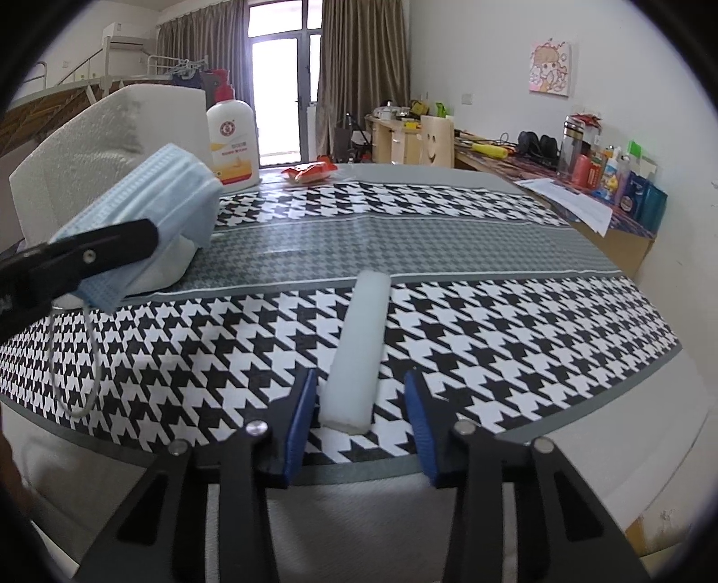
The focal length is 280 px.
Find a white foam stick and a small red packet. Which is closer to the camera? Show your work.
White foam stick: pixel (348, 397), depth ~ 11.5 cm
Small red packet: pixel (317, 171), depth ~ 35.9 cm
Depths: 11.5 < 35.9
Closer to the camera: white foam stick
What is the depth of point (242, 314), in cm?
16.6
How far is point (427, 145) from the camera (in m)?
0.91
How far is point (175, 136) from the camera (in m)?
0.15
